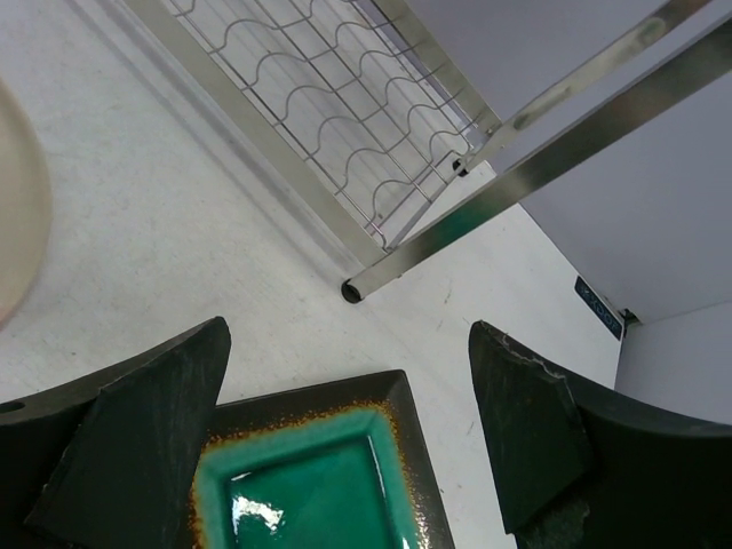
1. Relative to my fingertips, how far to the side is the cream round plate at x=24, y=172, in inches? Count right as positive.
-8.9
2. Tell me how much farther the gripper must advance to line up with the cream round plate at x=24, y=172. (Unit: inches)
6.4
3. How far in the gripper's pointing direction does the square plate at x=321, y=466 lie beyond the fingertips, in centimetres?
2.0
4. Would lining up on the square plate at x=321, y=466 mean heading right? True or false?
false
